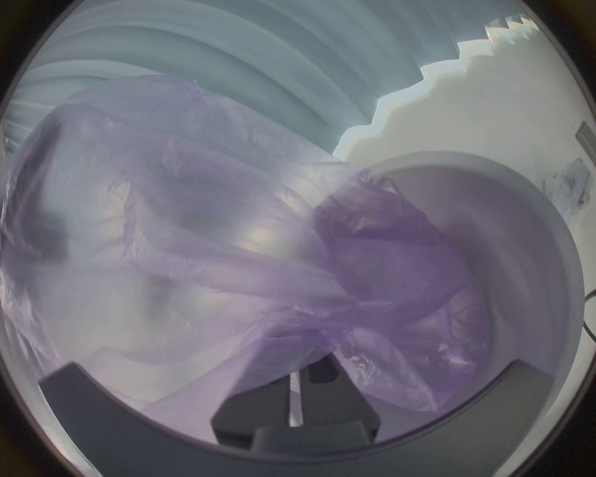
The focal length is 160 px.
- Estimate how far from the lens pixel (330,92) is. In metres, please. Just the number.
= 0.347
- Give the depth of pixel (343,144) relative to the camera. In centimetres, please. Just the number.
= 50.3
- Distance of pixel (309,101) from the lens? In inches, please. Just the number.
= 15.4
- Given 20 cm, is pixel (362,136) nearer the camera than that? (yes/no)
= No.
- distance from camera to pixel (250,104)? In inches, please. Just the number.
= 13.8
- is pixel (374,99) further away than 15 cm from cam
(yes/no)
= Yes.
